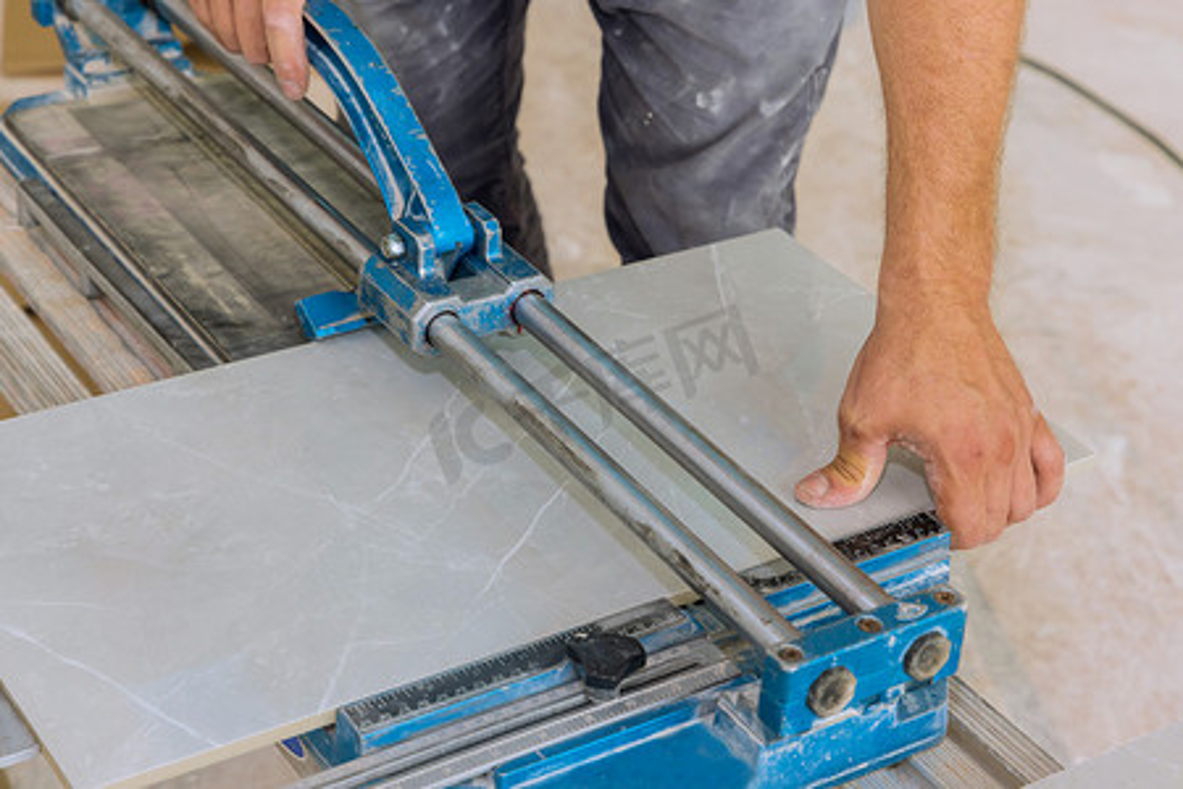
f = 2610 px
<question>camera to the blue metal bracket seen at column 860, row 658 distance pls
Measure in metres. Number only.</question>
<answer>1.30</answer>
<question>How wide is the metal guide rod seen at column 700, row 458 from the gripper's point of view? Measure in metres. Number only.</question>
<answer>0.02</answer>
<question>Quick one: depth of the metal guide rod seen at column 700, row 458? Measure in metres. Number only.</question>
<answer>1.41</answer>
